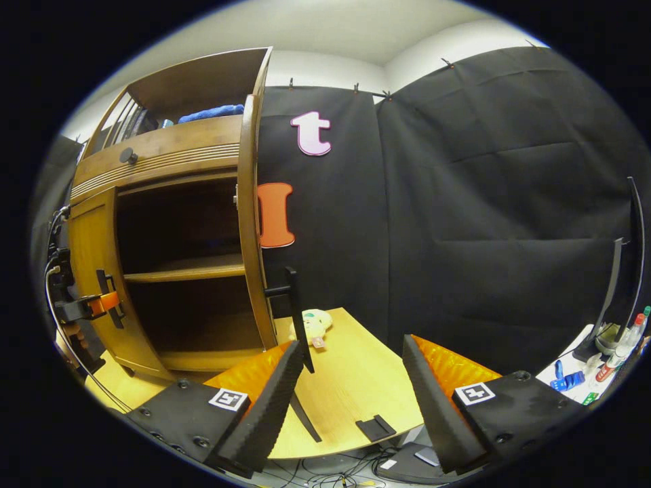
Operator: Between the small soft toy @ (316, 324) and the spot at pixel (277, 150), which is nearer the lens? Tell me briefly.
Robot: Going with the small soft toy @ (316, 324).
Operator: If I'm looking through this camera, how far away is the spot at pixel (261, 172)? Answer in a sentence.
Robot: It's roughly 78.1 centimetres from the lens.
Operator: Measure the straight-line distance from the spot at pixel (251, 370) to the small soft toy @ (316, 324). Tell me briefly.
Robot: Around 44.6 centimetres, point to point.
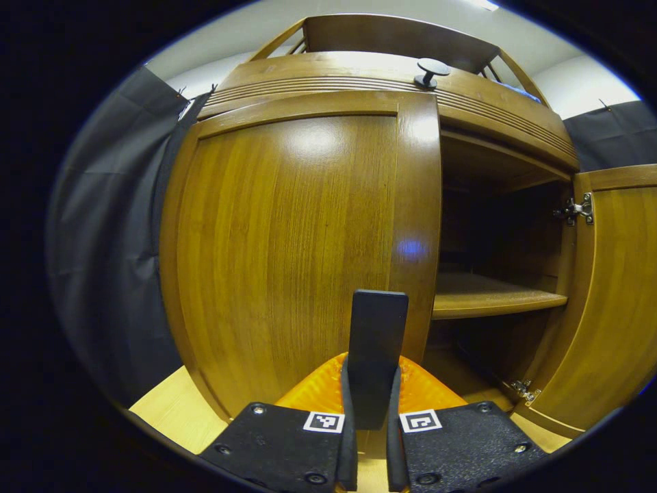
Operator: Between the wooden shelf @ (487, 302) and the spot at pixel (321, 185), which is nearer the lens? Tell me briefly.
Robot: Going with the spot at pixel (321, 185).
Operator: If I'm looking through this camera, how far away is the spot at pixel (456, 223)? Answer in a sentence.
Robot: It's roughly 51.2 centimetres from the lens.
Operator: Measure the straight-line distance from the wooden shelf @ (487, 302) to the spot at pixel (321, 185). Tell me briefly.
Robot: Around 25.2 centimetres, point to point.
